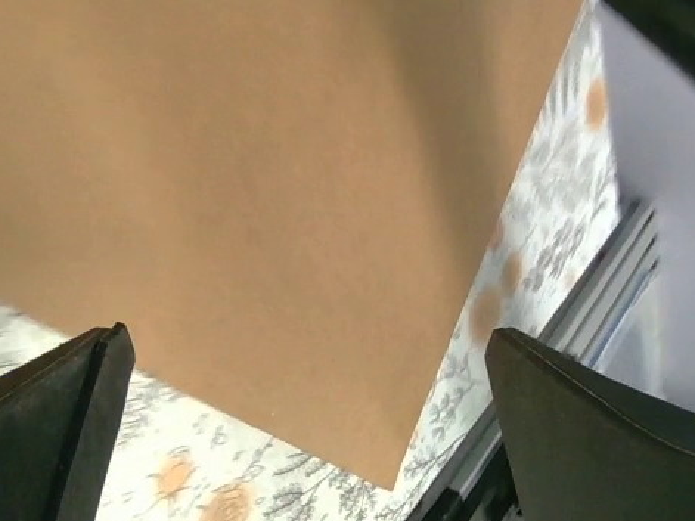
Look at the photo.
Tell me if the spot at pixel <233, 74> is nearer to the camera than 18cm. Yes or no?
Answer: No
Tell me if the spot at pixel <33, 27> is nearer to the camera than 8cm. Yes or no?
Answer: No
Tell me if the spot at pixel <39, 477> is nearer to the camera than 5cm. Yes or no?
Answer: No
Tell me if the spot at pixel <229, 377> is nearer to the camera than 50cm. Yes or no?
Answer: Yes
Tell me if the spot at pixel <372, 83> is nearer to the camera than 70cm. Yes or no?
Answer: Yes
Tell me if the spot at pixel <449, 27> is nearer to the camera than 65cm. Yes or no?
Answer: Yes
